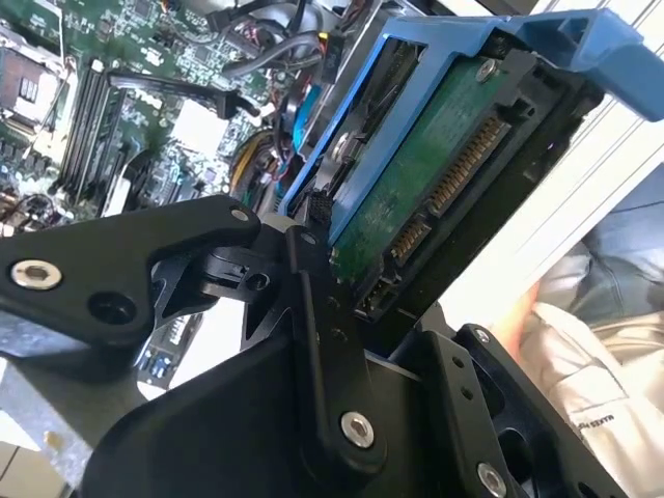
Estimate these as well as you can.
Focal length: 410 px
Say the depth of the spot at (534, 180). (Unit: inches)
3.4 in
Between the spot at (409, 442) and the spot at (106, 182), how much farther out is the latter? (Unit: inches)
13.7 in
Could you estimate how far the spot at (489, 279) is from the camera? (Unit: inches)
20.8 in
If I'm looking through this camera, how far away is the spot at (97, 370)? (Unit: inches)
2.4 in
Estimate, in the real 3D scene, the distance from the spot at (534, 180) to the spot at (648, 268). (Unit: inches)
30.7 in
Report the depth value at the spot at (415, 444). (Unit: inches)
3.0 in
